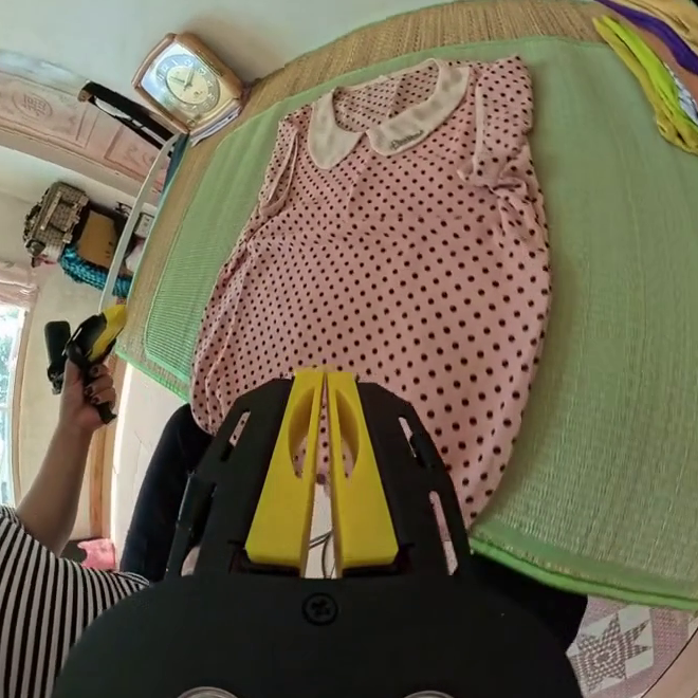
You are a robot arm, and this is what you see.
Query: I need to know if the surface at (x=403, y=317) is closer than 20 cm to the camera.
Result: nope
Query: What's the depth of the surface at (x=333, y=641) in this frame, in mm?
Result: 35 mm
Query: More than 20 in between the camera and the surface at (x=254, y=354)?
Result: nope
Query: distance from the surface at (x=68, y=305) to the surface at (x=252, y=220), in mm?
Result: 2775 mm
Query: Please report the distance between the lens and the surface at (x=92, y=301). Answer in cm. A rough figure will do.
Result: 213 cm
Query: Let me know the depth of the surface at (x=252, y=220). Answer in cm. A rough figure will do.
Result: 51 cm
